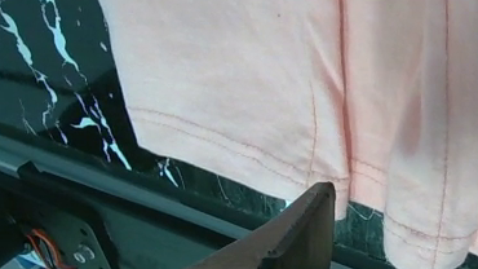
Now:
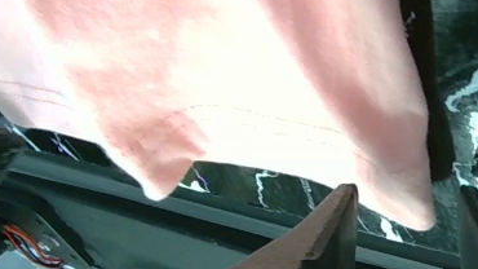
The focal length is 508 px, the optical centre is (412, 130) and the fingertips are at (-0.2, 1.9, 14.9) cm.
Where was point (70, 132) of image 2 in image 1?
[211, 168]
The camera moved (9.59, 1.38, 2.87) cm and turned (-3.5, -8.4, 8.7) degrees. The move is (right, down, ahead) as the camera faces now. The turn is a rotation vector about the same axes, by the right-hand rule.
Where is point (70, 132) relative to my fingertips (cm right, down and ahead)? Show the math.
Same point in image 1: (211, 168)
Lens distortion: small
With the camera's turn undone = (211, 168) rotated by (3.5, 8.4, -8.7) degrees = (299, 159)
Disparity in x = 299 - 70 = 229 px
Pixels from centre = 299 - 412 = -113 px
Depth = (focal length * move right - pixels from centre * move ahead) / disparity = (508 * 9.59 - (-113) * 2.87) / 229 = (4871.72 - (-324.31)) / 229 = 5196.03 / 229 = 22.7 cm
Right of the camera: about -15.5 cm
Down from the camera: about 0.1 cm
From the fingertips = (right, down, depth) - fingertips = (-15.5, 0.1, 22.7) - (-0.2, 1.9, 14.9) = (-15.3, -1.8, 7.8) cm
Between the fingers? no
